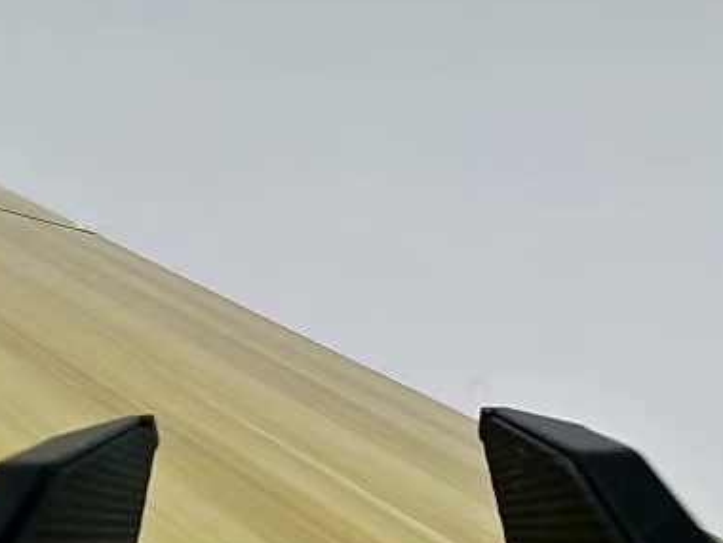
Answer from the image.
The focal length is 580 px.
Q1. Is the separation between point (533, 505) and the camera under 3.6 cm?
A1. no

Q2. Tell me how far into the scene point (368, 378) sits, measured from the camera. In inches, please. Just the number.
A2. 25.1

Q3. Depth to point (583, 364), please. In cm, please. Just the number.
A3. 61.4

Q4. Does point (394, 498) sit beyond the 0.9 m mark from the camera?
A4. no

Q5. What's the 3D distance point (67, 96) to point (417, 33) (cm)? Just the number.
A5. 48.6

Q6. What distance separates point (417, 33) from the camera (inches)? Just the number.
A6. 26.6

